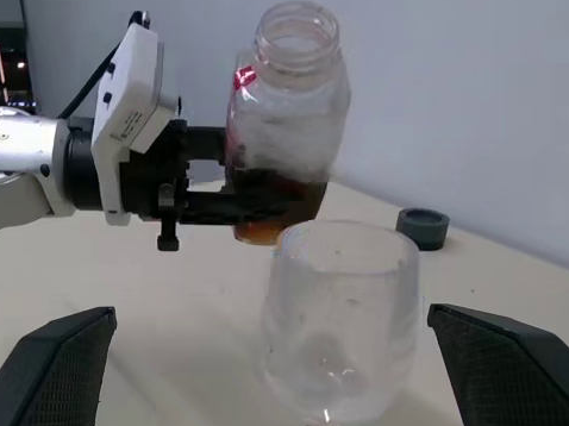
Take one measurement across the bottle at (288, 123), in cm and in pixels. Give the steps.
Physical size ≈ 5.9 cm
Endpoints: (228, 113), (342, 133)
Size in pixels = √((342 - 228)² + (133 - 113)²) = 116 px
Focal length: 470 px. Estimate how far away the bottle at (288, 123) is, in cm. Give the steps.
Depth = focal length · physical size / size in pixels = 470 · 5.9 / 116 = 23.9 cm
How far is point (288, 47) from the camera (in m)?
0.21
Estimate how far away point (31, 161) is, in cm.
25.6
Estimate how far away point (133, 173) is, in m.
0.25
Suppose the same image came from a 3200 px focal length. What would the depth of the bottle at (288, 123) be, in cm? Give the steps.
Depth = focal length · physical size / size in pixels = 3200 · 5.9 / 116 = 162.8 cm
